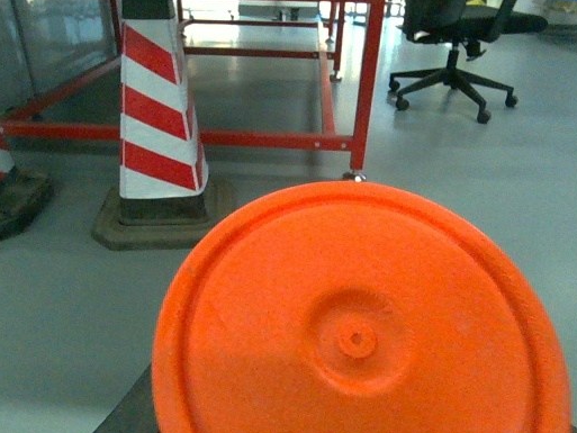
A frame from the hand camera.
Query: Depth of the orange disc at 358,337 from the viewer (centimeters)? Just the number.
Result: 6.3
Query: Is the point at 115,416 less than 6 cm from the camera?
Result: No
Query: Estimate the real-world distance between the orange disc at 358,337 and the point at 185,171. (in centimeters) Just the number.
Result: 110.1
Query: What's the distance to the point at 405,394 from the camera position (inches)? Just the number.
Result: 2.5
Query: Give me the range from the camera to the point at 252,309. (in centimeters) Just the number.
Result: 6.3
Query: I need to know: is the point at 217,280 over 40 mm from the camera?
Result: Yes
